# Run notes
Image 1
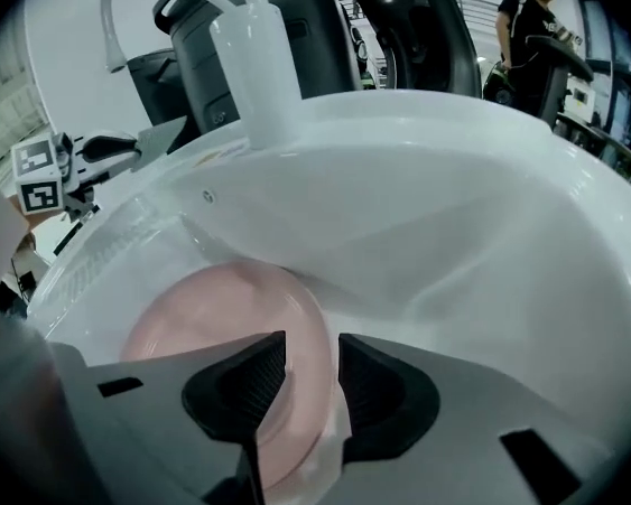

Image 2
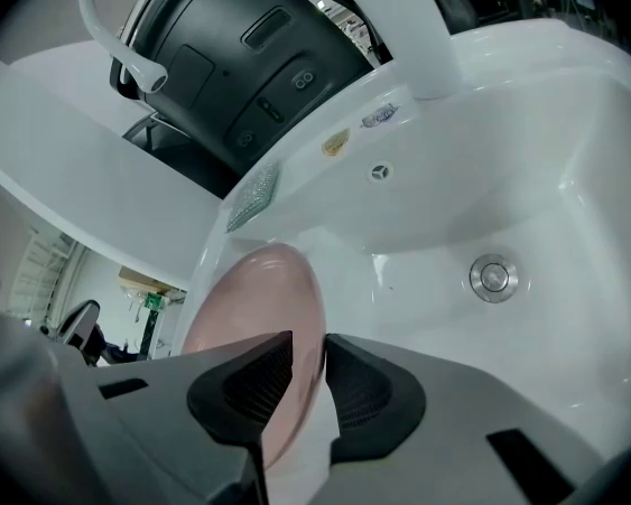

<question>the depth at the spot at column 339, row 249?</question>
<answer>That's 0.229 metres.</answer>
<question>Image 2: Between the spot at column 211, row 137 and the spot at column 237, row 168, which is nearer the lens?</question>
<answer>It's the spot at column 211, row 137.</answer>
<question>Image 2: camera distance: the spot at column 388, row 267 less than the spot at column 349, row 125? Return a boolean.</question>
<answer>false</answer>
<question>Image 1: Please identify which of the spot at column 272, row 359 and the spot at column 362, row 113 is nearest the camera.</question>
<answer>The spot at column 272, row 359 is closer to the camera.</answer>
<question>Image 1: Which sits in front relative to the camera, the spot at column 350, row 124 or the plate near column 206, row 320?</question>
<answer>The spot at column 350, row 124, it seems.</answer>
